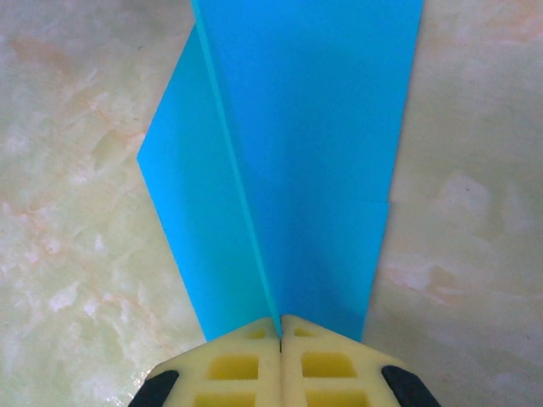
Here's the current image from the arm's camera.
Input: How far away from the viewer does pixel (64,255) sit? No need to be exact. Tell me briefly.
Output: Around 135 mm.
Input: How far away from the viewer does pixel (196,254) sit? No need to be exact. Tell me briefly.
Output: Around 116 mm.
Input: How far away from the viewer does pixel (33,366) sit? No need to be exact. Tell me briefly.
Output: Around 122 mm.
Input: How far away from the viewer does pixel (390,257) sit? No need to be exact. Tell me briefly.
Output: Around 97 mm.
Input: How far away from the viewer does pixel (349,359) sit? No need to be exact. Tell me briefly.
Output: Around 69 mm.
